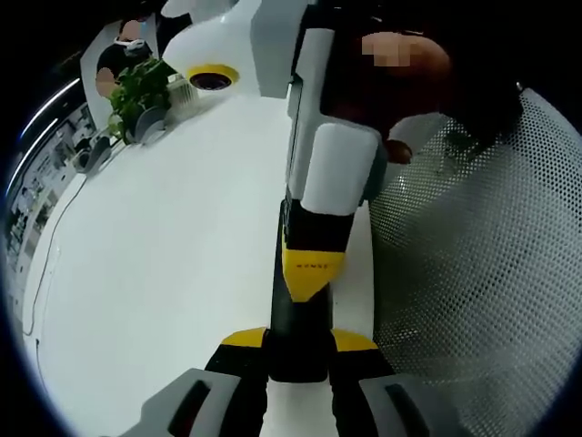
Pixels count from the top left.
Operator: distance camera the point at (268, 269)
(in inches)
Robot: The camera is 5.9 inches from the point at (268, 269).
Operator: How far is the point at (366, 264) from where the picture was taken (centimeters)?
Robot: It's 15.0 centimeters away.
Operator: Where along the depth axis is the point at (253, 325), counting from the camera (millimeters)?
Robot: Roughly 123 millimeters from the viewpoint.
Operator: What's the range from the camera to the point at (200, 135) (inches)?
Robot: The camera is 11.9 inches from the point at (200, 135).
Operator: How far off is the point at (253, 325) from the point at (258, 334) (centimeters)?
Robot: Straight line: 3.4 centimeters.
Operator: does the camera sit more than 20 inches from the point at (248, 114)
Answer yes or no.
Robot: no
